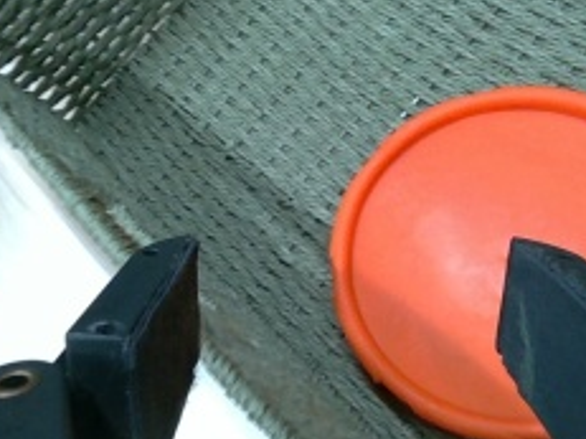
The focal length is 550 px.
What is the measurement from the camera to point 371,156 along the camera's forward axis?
0.258m

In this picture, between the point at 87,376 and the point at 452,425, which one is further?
the point at 452,425

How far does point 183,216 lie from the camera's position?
0.317 metres

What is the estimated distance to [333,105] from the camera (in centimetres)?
30.5

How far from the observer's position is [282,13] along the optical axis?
1.126 feet

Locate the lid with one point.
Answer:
[521,227]

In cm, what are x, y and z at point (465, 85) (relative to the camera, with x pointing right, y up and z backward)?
(8.7, 6.8, -27.9)

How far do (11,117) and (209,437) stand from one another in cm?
17.2

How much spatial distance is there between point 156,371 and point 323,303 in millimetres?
194

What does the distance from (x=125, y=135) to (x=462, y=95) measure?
0.209 m

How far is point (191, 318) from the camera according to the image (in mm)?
94

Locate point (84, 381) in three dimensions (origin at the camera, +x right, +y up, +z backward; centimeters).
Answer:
(-2.6, -2.1, -6.9)

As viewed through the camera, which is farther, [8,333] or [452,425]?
[8,333]

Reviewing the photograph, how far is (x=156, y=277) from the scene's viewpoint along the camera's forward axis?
3.32 inches

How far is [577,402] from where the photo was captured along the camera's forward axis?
0.077 m

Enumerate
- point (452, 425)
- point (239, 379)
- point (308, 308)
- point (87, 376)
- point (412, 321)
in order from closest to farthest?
point (87, 376), point (239, 379), point (452, 425), point (412, 321), point (308, 308)

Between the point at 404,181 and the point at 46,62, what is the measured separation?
0.232 m

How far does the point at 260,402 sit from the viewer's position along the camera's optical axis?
13.4 cm
